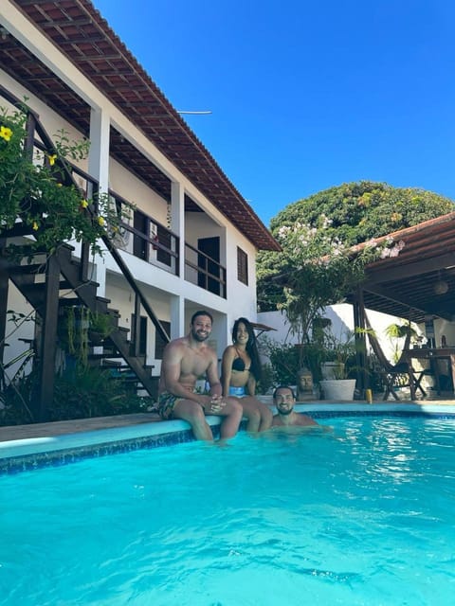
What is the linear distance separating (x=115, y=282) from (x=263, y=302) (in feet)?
40.3

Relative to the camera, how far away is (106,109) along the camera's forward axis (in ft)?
25.0

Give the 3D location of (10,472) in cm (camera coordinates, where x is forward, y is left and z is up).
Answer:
(293, 141, -110)

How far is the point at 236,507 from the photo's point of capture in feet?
8.64

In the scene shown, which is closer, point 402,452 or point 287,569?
point 287,569

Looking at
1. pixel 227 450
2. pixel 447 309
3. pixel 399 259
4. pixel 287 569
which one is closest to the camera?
pixel 287 569

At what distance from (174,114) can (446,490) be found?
288 inches

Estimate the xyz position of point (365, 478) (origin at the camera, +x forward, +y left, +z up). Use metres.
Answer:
(3.25, -1.00, -1.27)

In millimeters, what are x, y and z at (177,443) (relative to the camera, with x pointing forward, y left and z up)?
(4199, 464, -1314)

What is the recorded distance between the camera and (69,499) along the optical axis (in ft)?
9.15

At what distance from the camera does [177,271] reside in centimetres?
1016

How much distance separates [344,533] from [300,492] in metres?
0.77

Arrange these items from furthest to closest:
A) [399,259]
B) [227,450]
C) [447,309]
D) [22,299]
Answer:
1. [447,309]
2. [399,259]
3. [22,299]
4. [227,450]

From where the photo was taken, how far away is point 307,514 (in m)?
2.45

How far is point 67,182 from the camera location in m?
5.04

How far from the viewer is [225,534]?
220 centimetres

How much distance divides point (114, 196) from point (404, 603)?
720 cm

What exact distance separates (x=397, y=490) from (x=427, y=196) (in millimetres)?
24296

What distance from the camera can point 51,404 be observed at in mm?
4695

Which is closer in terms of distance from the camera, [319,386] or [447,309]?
[319,386]

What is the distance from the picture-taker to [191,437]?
14.0 feet

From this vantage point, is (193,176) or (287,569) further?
(193,176)

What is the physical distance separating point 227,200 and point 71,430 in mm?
9014
